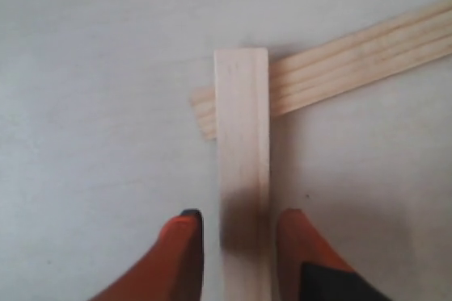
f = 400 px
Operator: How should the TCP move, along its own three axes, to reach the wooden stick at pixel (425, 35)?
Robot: The TCP reaches the wooden stick at pixel (425, 35) after a tool-frame translation of 2.5 in right, 2.2 in up and 1.5 in forward.
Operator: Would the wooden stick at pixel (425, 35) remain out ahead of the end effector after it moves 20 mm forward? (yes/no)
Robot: Yes.
